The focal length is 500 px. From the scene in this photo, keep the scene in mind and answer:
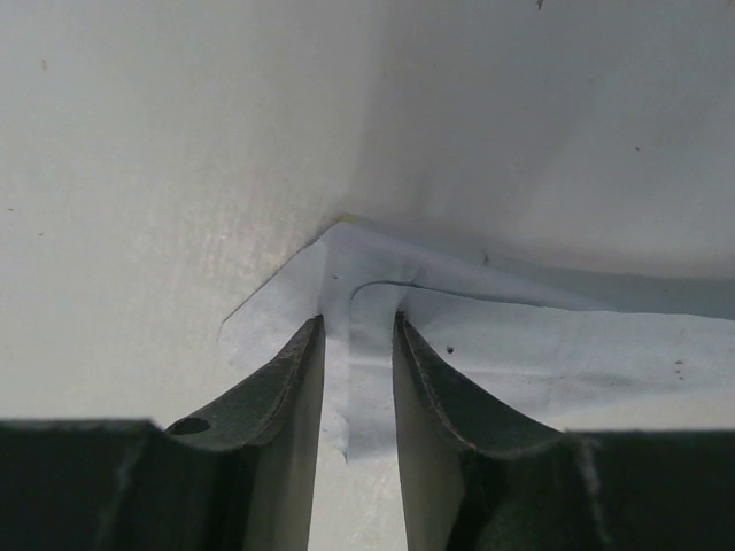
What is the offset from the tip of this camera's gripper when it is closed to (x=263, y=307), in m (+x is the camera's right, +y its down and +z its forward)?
(-0.029, -0.007, 0.005)

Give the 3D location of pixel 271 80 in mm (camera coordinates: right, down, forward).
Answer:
(-24, -50, 126)

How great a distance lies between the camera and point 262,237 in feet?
0.474

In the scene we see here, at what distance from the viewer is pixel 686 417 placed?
0.513 ft

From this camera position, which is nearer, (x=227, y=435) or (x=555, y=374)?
(x=227, y=435)

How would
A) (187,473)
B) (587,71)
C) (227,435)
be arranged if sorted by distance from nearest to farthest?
(187,473), (227,435), (587,71)

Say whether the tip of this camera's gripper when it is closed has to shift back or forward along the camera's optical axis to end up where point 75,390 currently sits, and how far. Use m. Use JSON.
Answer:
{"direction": "forward", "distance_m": 0.028}

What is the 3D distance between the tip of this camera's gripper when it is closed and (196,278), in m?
0.052

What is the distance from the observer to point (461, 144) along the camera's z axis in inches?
5.03

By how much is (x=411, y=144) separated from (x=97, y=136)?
8.7 cm

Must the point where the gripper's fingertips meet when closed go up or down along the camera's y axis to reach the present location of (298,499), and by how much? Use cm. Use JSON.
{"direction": "down", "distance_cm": 2.4}

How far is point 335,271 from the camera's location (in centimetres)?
14.7

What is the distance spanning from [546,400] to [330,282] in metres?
0.079

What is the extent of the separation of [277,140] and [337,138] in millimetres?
16

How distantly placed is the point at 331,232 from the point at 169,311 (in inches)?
2.41

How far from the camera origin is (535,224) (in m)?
0.135

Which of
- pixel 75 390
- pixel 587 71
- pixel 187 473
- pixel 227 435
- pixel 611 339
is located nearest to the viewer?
pixel 187 473

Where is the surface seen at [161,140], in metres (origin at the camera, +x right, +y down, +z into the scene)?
(-0.057, -0.037, 0.135)

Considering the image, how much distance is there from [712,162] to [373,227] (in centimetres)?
8.8

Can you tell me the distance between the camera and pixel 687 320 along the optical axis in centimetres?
14.2

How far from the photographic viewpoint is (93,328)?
165 mm

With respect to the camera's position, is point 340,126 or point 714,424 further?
point 714,424

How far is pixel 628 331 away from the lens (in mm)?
145

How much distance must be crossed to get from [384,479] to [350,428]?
26mm

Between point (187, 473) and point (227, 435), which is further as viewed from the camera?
point (227, 435)

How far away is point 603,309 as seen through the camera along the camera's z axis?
0.471ft

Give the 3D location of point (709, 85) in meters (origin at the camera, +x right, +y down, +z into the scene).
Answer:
(0.081, -0.045, 0.117)
